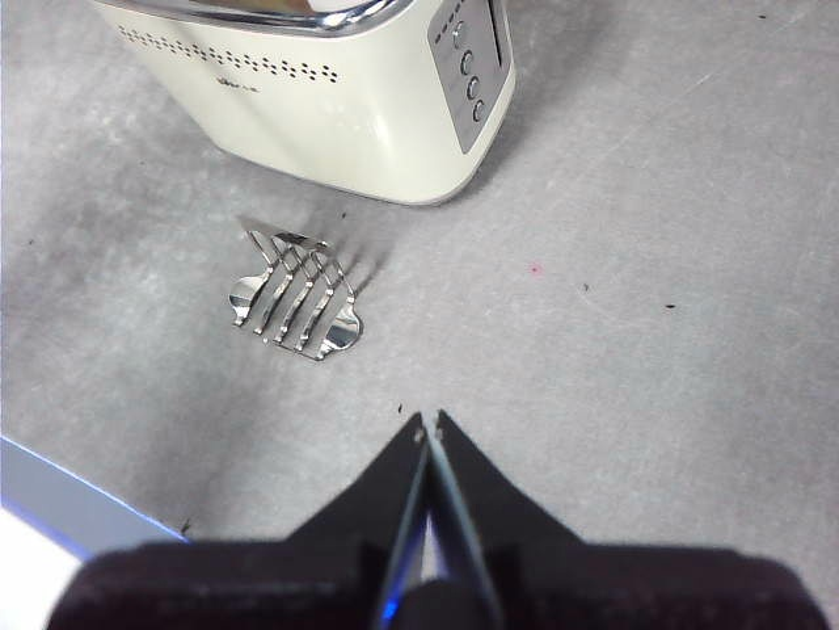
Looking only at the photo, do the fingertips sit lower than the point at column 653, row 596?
No.
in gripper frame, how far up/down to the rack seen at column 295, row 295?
76 mm down.
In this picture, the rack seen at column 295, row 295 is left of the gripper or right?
Left.
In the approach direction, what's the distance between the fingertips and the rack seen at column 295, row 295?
314 mm.
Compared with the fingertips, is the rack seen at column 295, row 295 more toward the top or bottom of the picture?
Top.
